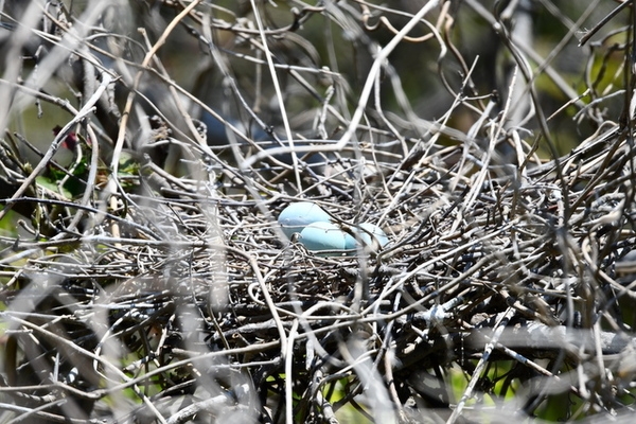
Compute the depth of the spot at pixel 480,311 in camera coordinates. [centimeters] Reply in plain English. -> Measured from the camera, the spot at pixel 480,311 is 84.0 cm away.
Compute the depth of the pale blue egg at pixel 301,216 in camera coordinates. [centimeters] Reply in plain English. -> Measured from the camera, the pale blue egg at pixel 301,216 is 96.9 cm away.
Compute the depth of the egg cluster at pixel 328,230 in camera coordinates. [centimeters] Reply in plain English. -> Measured from the camera, the egg cluster at pixel 328,230 is 92.1 cm away.
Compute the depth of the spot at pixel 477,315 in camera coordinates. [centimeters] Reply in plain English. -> Measured from the camera, the spot at pixel 477,315 is 84.4 cm away.
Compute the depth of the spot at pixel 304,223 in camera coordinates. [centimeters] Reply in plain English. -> Measured from the camera, the spot at pixel 304,223 is 96.8 cm away.
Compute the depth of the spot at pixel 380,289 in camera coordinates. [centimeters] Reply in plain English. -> Measured from the camera, the spot at pixel 380,289 is 85.1 cm away.
